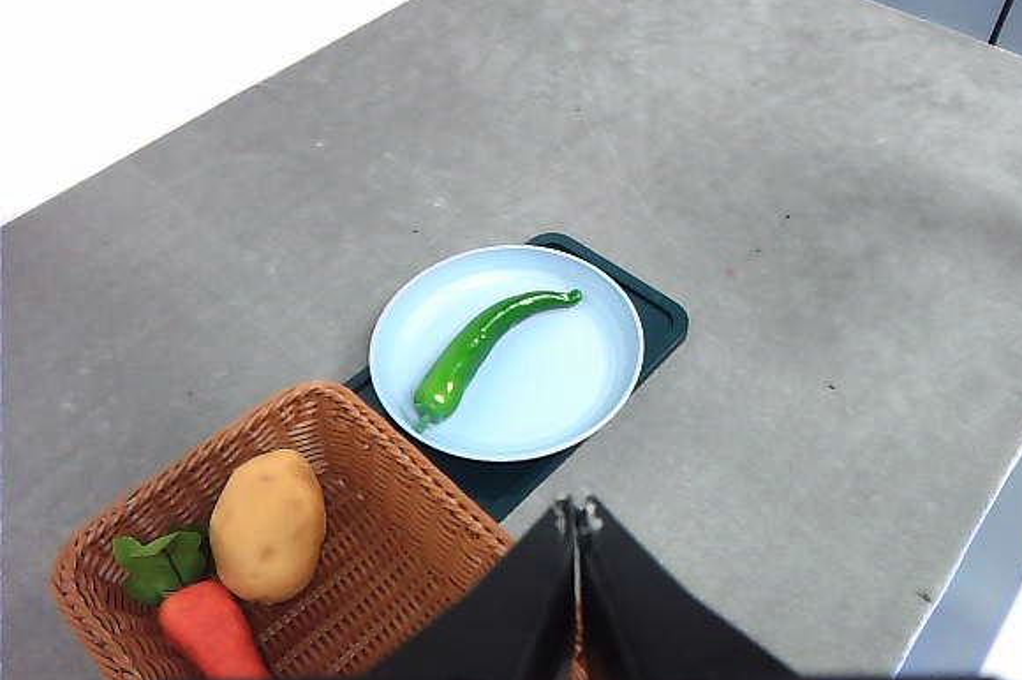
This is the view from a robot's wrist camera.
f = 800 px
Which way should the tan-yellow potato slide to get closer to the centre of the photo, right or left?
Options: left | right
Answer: right
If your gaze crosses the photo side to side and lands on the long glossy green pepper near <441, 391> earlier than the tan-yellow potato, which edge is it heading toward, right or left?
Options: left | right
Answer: left
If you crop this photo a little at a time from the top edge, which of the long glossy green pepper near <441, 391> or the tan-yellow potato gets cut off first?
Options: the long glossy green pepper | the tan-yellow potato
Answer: the long glossy green pepper
